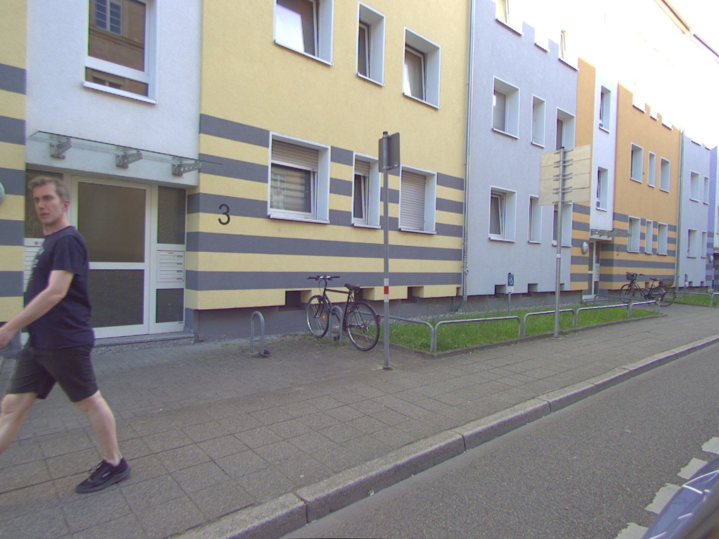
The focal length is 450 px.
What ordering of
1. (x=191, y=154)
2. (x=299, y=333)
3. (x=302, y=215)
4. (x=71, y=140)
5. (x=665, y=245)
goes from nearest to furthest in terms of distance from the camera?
(x=71, y=140)
(x=191, y=154)
(x=299, y=333)
(x=302, y=215)
(x=665, y=245)

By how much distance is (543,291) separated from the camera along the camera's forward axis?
45.9 feet

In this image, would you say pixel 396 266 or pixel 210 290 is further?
pixel 396 266

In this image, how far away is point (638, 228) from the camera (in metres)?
18.8

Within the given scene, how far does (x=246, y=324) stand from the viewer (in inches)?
278

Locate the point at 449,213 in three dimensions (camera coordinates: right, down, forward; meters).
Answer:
(2.10, -1.27, 10.65)

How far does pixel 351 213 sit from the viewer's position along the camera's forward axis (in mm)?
8434

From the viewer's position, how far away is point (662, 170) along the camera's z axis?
1988 cm

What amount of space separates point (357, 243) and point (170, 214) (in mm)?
3516

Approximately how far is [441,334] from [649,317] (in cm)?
796

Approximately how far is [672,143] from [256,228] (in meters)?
21.2

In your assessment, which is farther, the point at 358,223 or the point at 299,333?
the point at 358,223

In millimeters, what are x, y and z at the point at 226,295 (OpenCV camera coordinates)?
(-2053, 382, 6758)

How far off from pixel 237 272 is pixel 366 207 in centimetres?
324

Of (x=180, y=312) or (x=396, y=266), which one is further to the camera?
(x=396, y=266)

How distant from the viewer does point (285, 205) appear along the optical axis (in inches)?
309

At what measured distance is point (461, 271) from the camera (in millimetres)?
10994

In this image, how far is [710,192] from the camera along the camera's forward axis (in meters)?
24.2

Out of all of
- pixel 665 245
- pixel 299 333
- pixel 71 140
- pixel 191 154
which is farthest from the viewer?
pixel 665 245

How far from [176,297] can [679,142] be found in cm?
2351

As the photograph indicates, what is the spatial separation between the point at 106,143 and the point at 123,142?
0.33 metres

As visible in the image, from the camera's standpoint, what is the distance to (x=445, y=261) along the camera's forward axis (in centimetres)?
1063

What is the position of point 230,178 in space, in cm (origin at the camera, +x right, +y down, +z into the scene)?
(-199, -133, 672)
